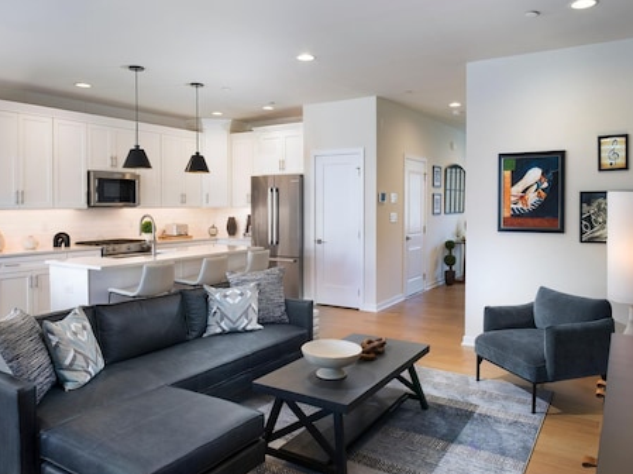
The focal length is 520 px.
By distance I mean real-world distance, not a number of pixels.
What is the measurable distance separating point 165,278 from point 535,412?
306 cm

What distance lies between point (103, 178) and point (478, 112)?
15.3 ft

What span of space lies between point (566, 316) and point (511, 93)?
7.13ft

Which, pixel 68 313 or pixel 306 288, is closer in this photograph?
pixel 68 313

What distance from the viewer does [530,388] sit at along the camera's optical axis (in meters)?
4.03

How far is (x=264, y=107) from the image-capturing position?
24.6 ft

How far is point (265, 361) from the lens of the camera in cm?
370

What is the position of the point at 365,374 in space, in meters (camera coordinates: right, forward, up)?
(0.29, 2.99, -0.80)

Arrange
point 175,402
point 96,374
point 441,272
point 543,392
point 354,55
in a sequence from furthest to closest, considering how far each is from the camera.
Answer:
point 441,272 → point 354,55 → point 543,392 → point 96,374 → point 175,402

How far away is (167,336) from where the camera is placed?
3.60 m

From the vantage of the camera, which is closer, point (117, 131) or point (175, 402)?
point (175, 402)

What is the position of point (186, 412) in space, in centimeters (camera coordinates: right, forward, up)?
(-61, 239, -83)

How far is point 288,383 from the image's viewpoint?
2840 millimetres

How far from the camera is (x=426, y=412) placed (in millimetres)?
3527

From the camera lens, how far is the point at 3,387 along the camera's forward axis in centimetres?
229

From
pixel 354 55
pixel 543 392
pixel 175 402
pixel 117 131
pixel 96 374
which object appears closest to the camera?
pixel 175 402

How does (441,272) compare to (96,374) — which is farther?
(441,272)

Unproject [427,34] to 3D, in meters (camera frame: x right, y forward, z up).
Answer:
(0.91, 4.38, 1.65)

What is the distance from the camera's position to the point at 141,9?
3794mm

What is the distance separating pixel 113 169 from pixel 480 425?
5708mm

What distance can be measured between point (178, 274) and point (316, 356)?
2847 millimetres

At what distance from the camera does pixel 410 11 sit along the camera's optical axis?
3.89 m

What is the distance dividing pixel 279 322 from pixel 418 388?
49.4 inches
